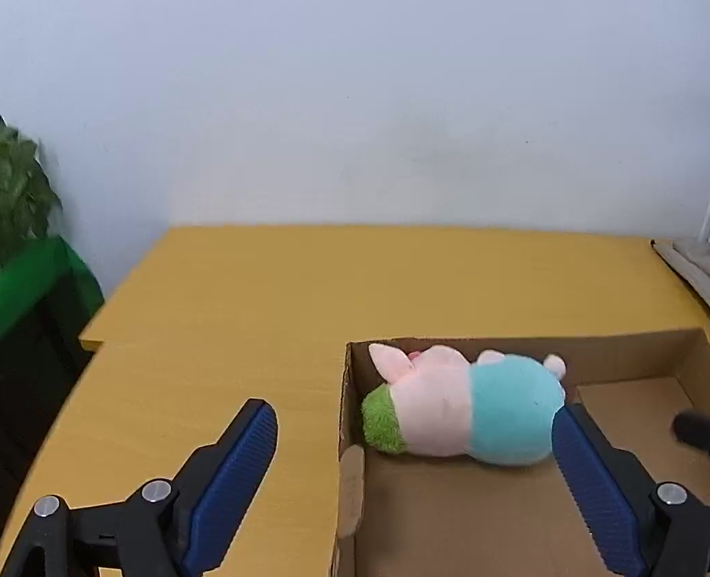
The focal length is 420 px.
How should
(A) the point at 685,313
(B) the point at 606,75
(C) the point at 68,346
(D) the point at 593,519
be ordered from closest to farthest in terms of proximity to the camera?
(D) the point at 593,519
(A) the point at 685,313
(B) the point at 606,75
(C) the point at 68,346

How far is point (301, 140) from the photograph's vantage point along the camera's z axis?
0.79 m

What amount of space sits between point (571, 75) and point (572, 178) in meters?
0.23

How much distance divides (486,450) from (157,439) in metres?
0.35

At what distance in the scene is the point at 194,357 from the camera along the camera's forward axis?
530mm

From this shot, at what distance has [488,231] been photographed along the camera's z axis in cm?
85.6

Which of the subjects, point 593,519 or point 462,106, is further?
point 462,106

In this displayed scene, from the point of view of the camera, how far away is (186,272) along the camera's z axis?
2.368 feet

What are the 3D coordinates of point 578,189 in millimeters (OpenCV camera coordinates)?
(485, -222, 813)

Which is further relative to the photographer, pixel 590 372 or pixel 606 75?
pixel 606 75

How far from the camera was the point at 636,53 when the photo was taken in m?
0.63

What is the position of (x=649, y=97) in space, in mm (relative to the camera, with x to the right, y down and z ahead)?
(621, -423, 678)

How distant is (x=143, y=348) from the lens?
54.2 centimetres

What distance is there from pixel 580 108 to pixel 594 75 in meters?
0.08

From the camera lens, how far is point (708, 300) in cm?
56.0

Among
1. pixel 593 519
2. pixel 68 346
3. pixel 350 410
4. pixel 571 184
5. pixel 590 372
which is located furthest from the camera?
pixel 68 346

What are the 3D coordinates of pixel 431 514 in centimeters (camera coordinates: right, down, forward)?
(6.3, 20.4, 33.5)

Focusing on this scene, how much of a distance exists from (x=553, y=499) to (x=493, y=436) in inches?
3.94

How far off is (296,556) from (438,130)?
0.74 meters

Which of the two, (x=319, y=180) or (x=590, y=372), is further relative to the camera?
(x=319, y=180)

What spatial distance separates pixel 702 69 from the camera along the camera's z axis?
0.61m

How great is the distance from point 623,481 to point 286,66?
0.81m

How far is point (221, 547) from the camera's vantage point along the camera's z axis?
3.00 inches
